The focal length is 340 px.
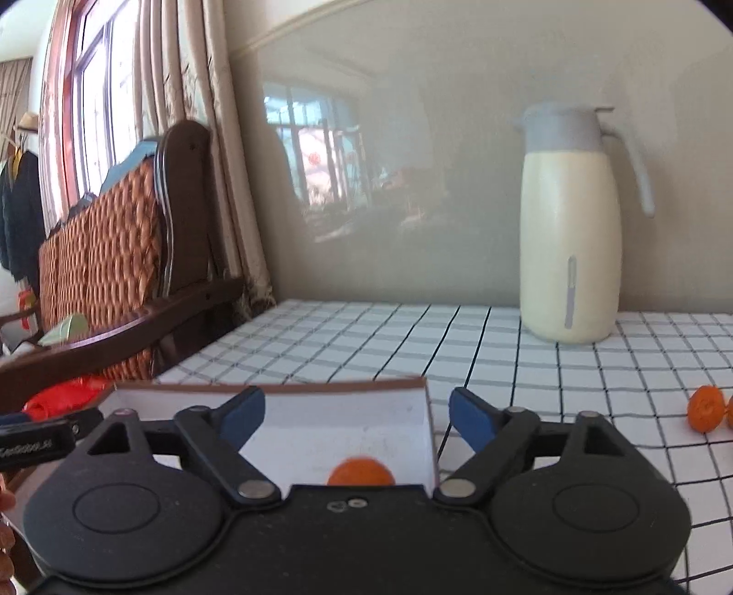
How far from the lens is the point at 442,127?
44.5 cm

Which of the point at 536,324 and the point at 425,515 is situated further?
the point at 536,324

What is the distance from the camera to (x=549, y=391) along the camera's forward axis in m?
0.273

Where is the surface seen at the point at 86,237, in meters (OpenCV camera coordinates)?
(-0.813, -0.218, 0.761)

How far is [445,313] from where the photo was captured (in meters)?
0.477

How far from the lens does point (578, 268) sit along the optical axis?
11.93 inches

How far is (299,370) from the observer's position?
38.6 centimetres

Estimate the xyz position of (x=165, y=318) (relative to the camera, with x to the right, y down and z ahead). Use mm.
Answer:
(-302, 13, 472)

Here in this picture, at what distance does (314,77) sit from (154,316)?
19.00 inches

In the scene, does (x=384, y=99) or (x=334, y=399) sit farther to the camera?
(x=384, y=99)

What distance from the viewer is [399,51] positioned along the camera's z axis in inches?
16.60

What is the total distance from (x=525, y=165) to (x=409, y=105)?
0.740 feet

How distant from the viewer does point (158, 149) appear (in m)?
0.506

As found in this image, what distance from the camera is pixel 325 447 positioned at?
25.1cm

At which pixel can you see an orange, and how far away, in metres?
(361, 472), 0.172 metres

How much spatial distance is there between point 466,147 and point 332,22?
1.107 ft

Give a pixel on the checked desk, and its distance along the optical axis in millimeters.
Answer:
(412, 339), 418 millimeters

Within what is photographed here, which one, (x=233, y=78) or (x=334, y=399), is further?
(x=233, y=78)

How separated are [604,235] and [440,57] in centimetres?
34.8
